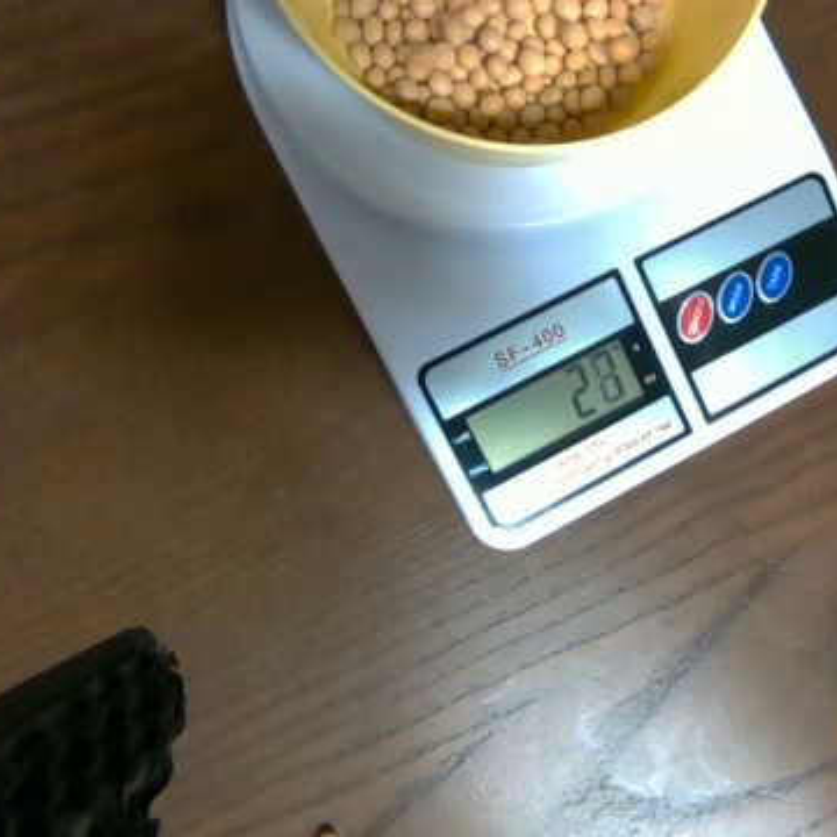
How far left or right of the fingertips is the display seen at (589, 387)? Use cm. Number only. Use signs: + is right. +1.8
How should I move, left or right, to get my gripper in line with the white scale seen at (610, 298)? right
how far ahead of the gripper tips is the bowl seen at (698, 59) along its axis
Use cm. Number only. 12.8
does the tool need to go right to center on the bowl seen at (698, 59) yes
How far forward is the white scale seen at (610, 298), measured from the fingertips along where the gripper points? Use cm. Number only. 14.8
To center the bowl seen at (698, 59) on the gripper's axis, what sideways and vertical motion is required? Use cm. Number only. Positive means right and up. [+4.0, +7.0]
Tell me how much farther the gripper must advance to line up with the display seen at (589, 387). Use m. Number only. 0.137
